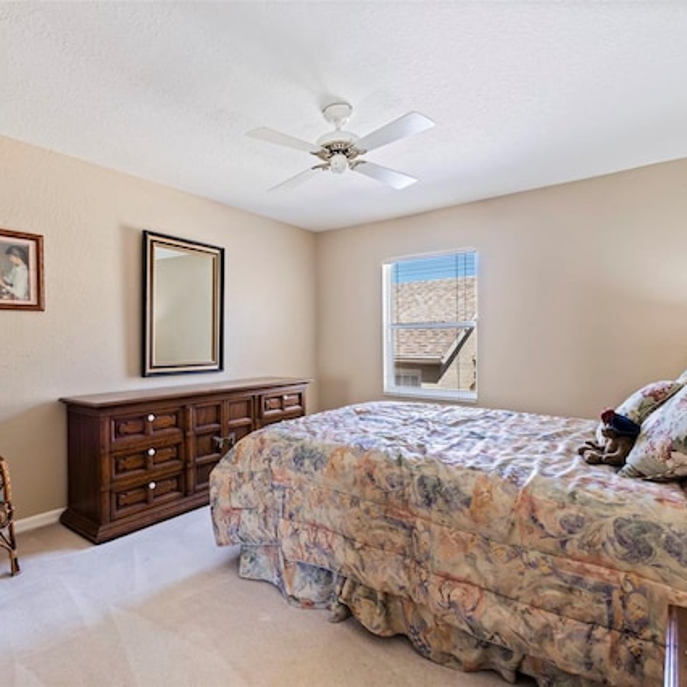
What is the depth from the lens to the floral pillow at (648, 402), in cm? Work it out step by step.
Edge pixels: (630, 419), (674, 380)
Physical size parallel to the image plane ≈ 26.3 cm
Size in the image = √((674 - 630)² + (419 - 380)²) = 59 px
Focal length ≈ 430 px
Depth = focal length · physical size / size in the image = 430 · 26.3 / 59 = 191.7 cm
